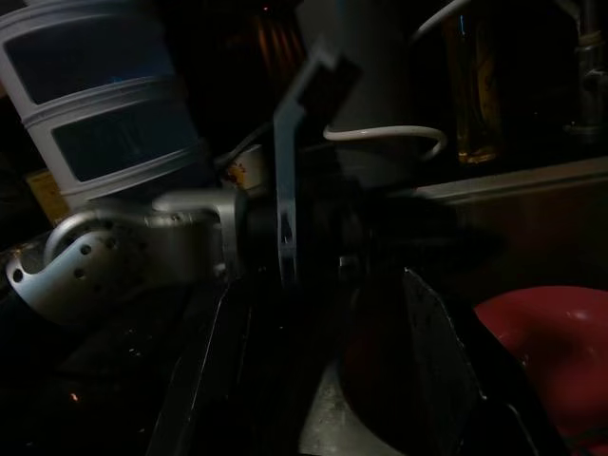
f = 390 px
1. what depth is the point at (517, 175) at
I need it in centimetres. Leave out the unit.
44.7
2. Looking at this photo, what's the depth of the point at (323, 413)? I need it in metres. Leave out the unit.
0.214
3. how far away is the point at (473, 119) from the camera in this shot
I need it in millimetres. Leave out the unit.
469
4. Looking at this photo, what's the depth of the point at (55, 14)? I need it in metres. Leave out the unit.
0.461
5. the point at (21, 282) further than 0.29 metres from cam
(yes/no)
no
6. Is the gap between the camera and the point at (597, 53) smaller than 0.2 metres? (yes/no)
no
